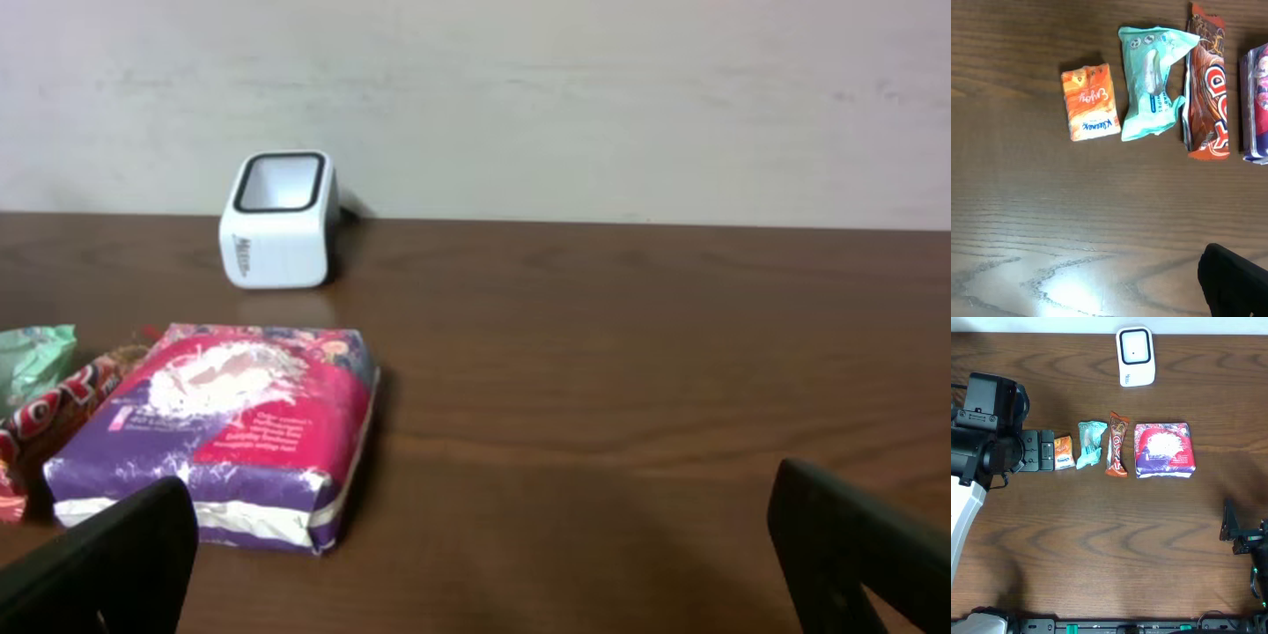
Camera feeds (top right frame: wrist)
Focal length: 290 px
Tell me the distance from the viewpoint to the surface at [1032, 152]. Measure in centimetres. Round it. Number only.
31
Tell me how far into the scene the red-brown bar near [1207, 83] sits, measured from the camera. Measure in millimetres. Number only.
317
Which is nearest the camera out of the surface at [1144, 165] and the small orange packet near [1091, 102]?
small orange packet near [1091, 102]
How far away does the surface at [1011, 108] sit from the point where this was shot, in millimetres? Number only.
308
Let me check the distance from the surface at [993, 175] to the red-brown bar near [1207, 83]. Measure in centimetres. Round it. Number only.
25
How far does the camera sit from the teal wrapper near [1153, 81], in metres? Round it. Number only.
0.30
